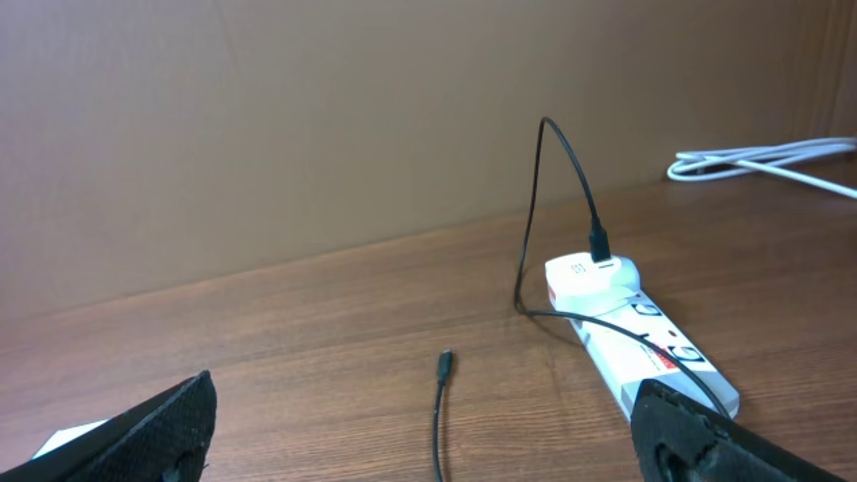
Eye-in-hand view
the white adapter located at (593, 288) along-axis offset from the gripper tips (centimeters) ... 21.7
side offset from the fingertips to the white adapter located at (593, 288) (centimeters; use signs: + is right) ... +12.9
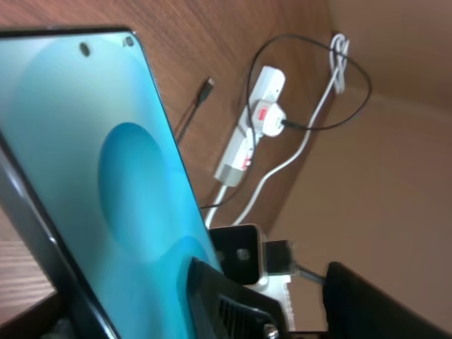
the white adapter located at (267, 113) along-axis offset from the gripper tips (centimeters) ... 37.4
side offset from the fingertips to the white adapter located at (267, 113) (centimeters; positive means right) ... +6.9
